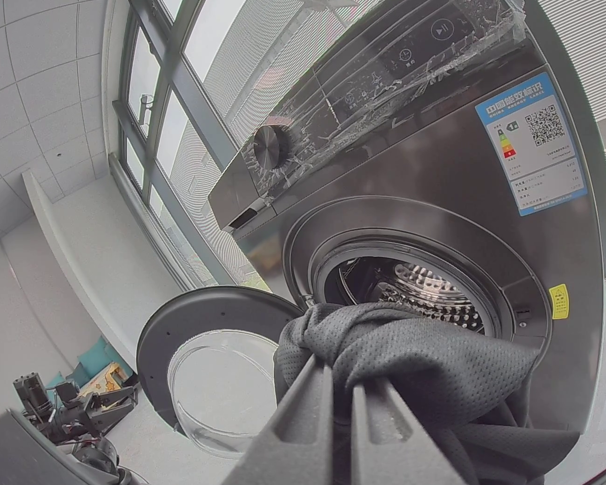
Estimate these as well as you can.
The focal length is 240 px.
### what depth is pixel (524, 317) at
9 inches

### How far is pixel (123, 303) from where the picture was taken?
119 inches

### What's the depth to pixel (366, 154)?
9 inches

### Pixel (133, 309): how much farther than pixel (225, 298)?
103 inches

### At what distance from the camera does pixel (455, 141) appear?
7 inches

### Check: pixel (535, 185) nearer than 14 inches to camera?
yes

